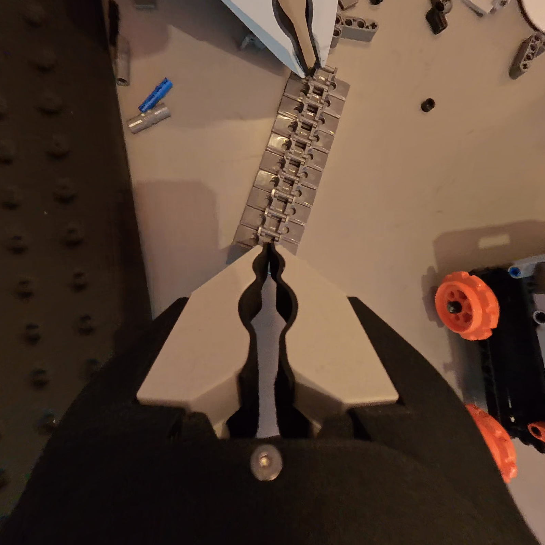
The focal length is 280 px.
> please estimate depth for the spot at pixel <109, 263>
[centimetres] Round it. Just the number.
14
> The spot at pixel <84, 135> from the spot at pixel <430, 90>, distance, in centimetres? Round it. Just the number.
21
> quick q: the spot at pixel <84, 135> under 10 cm from the cam? Return a boolean.
False
> Is the spot at pixel <520, 149> more than 37 cm from where the picture was taken? Return a boolean.
False
> Along the viewing direction, how far away is the spot at pixel <461, 152>, in centimetres? Round it. Just the number.
19
> Estimate the real-world distance between the spot at pixel <461, 152> and the spot at pixel <11, 256>. [centimetres] Round it. Just the number.
27
